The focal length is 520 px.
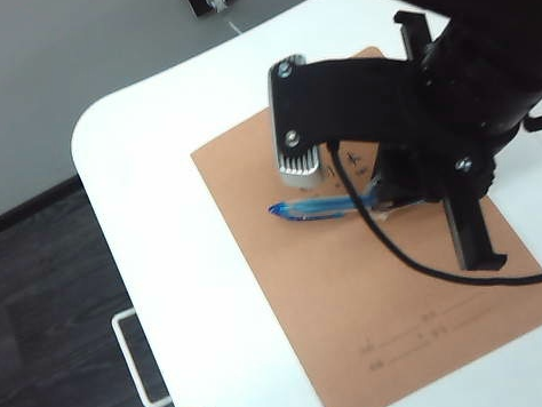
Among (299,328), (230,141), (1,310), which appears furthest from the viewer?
(1,310)

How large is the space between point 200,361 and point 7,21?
64.5 centimetres

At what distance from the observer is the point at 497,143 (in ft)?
0.885

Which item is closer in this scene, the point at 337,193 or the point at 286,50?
the point at 337,193

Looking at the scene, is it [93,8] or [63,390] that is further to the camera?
[63,390]

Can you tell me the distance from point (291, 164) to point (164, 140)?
23.1cm

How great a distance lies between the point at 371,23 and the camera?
45.7cm

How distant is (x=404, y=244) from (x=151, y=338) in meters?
0.215

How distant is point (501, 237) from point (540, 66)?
0.193m

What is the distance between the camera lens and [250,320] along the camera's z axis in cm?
40.6

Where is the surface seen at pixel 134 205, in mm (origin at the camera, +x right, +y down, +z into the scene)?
(-122, 1, 457)

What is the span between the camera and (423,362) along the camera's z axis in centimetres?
37.0

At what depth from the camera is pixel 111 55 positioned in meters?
0.940

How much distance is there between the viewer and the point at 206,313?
0.415 metres

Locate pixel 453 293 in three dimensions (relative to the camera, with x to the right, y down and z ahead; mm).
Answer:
(131, 65, 380)

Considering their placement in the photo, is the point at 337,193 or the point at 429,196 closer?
the point at 429,196

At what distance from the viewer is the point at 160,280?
0.431 m

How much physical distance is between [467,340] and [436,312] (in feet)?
0.088

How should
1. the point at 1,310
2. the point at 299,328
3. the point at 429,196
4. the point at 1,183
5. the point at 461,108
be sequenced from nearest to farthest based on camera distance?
the point at 461,108, the point at 429,196, the point at 299,328, the point at 1,183, the point at 1,310

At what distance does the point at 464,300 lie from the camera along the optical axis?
0.377 m

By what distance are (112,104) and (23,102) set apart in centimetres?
55.1

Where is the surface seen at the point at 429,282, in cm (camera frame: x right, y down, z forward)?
(11.5, 5.8, 38.5)

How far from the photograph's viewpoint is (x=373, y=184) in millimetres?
356
